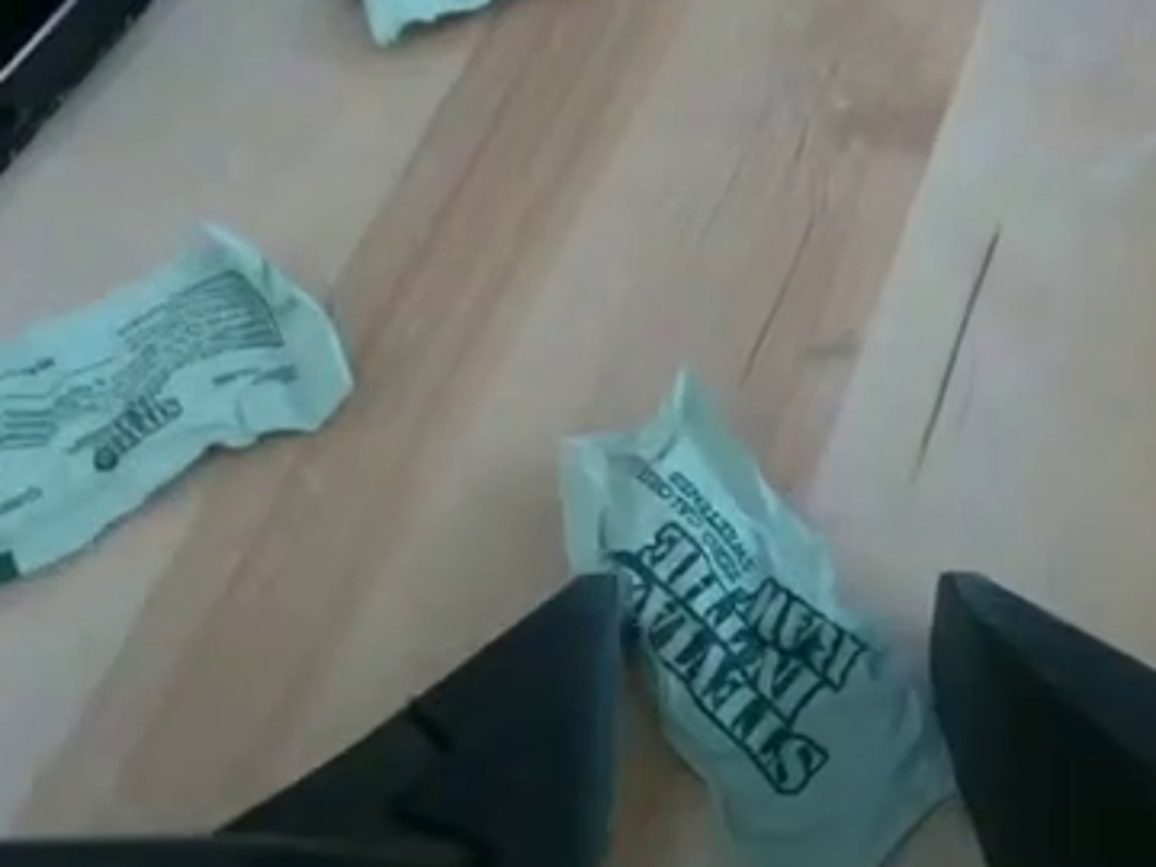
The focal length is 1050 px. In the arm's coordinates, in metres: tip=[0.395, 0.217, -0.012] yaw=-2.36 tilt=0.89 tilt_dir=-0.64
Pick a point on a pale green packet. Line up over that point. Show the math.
Pale green packet: pixel (797, 720)
Going straight down, the gripper lands at: (804, 631)
Error right in the picture ≈ -0.001 m
Error up in the picture ≈ -0.010 m
Picture right, in the arm's axes = (cos(yaw), sin(yaw)) = (cos(-2.36), sin(-2.36)) = (-0.710, -0.704)
Picture up, in the arm's axes = (-sin(yaw), cos(yaw)) = (0.704, -0.710)
Move = error right * picture right + error up * picture up = -0.001 * (-0.710, -0.704) + (-0.010) * (0.704, -0.710) = (-0.006, 0.008) m
Goal = tip + move = (0.395, 0.217) + (-0.006, 0.008) = (0.389, 0.225) m
Distance to move = sqrt((-0.006)^2 + 0.008^2) = 0.010 m
Lined up before moving (within 0.02 m)? 0.010 < 0.02, so yes
